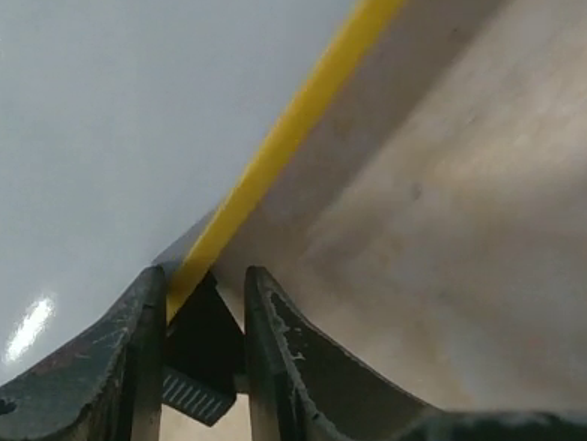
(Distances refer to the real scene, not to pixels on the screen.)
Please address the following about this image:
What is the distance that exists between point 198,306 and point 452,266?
65mm

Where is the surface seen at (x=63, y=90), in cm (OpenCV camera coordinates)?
(-5.2, -2.9, 14.0)

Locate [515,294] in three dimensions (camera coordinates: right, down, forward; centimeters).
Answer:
(4.1, 1.4, 12.7)

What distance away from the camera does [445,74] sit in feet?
0.41

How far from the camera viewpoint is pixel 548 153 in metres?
0.12

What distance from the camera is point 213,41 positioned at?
0.13 meters

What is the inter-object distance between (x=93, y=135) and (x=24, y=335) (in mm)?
59

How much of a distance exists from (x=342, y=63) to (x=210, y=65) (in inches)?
1.14

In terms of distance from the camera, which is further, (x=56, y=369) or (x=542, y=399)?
(x=542, y=399)

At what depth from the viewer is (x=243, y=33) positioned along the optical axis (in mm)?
131

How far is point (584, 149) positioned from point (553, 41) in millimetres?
19

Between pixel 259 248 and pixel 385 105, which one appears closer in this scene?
pixel 385 105

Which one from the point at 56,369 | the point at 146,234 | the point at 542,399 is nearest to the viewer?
the point at 56,369

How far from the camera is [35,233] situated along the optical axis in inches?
6.15

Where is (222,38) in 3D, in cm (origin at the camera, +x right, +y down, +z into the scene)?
(-1.5, -3.8, 13.2)

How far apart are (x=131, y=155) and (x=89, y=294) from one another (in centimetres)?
4.0

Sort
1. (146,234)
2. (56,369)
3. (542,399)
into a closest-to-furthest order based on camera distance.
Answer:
(56,369) < (542,399) < (146,234)

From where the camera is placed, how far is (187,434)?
8.16 inches

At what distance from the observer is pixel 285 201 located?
0.520 feet

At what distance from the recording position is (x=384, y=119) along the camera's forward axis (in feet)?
0.45

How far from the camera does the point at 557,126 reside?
11.5 centimetres

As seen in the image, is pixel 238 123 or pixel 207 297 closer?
pixel 238 123
